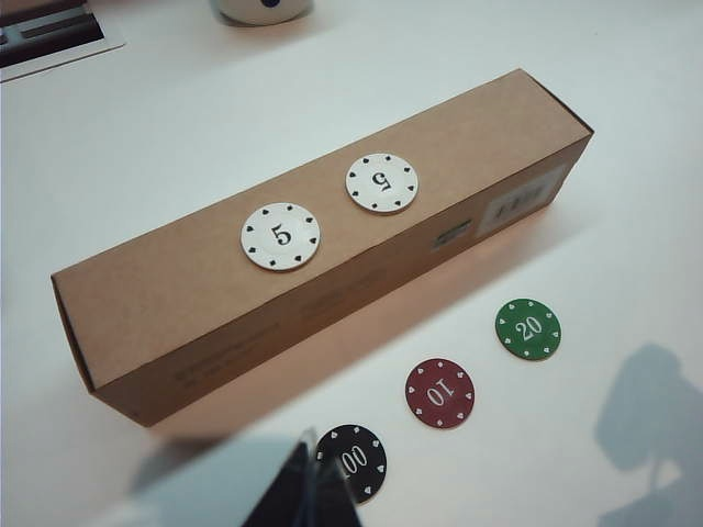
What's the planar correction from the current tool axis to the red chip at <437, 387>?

Right by 5.1 cm; down by 11.7 cm

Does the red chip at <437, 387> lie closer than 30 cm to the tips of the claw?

Yes

